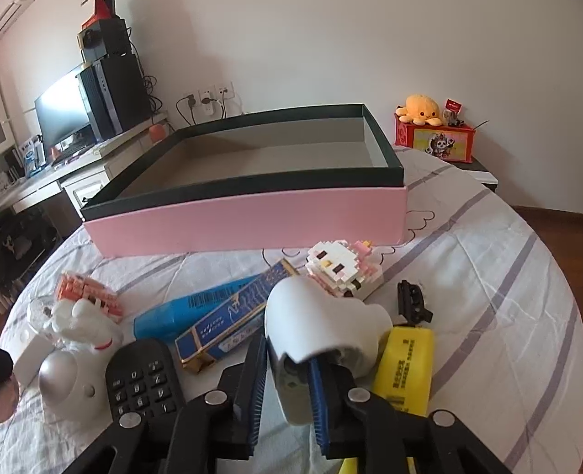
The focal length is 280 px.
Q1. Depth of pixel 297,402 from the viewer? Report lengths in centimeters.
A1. 9.9 centimeters

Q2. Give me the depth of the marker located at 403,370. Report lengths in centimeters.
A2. 9.3 centimeters

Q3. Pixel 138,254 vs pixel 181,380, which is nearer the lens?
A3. pixel 181,380

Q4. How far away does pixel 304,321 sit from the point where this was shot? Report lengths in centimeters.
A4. 10.3 centimeters

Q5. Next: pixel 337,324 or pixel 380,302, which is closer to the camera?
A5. pixel 337,324

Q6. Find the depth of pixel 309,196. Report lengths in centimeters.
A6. 18.5 centimeters

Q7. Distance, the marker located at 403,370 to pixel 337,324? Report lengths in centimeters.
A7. 3.2 centimeters

